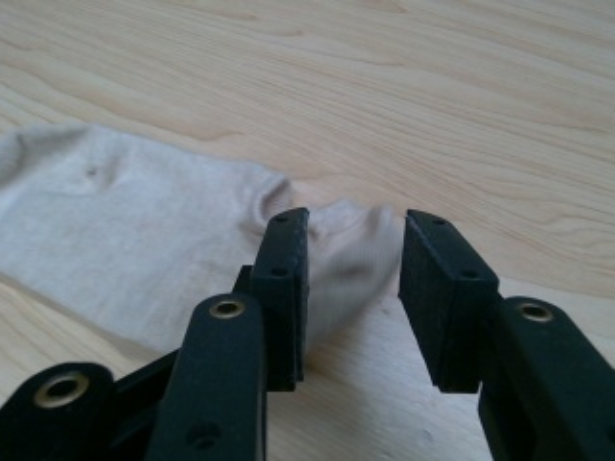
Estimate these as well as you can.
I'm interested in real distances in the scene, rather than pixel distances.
distance from point (431, 308) to point (285, 277): 3 centimeters
distance from point (483, 39) to point (260, 202): 19 centimeters
distance from point (73, 337) to point (400, 25): 25 centimeters
point (54, 193) depth estimate: 17 centimeters
range to point (431, 308): 8 centimeters
